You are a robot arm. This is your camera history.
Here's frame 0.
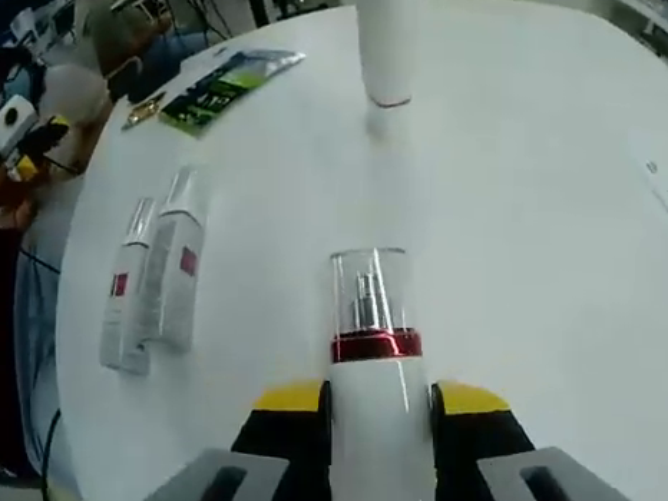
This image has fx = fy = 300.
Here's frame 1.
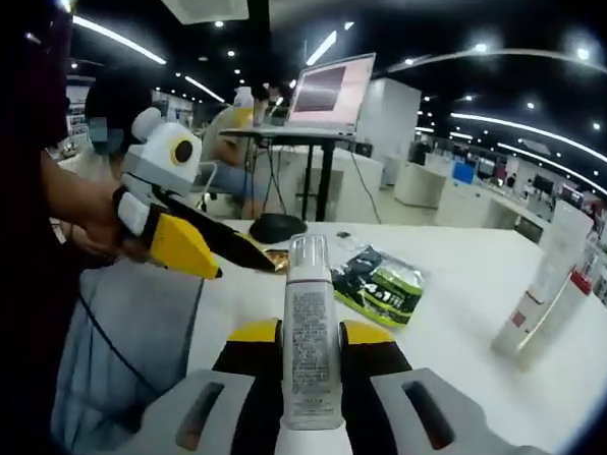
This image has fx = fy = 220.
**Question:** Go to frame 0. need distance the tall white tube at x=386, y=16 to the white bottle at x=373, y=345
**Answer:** 16.4cm

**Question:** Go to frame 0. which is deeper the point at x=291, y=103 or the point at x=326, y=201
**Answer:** the point at x=291, y=103

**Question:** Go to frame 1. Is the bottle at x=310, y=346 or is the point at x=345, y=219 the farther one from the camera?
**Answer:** the point at x=345, y=219

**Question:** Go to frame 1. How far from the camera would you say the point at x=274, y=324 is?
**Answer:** 10.2cm

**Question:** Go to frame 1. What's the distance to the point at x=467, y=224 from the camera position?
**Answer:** 203.7cm

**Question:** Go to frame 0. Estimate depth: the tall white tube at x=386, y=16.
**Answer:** 12.7cm

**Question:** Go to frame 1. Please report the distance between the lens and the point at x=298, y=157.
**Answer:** 166.6cm

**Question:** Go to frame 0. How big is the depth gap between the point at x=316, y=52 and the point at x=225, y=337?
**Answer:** 14.1cm

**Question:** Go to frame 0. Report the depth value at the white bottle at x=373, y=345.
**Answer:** 10.8cm

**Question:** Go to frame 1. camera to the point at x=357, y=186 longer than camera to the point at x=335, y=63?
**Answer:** yes

